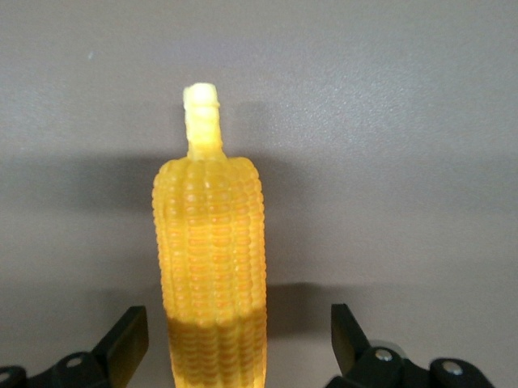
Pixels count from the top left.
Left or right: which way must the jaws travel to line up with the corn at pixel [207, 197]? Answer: left
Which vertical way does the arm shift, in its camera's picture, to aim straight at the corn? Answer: up
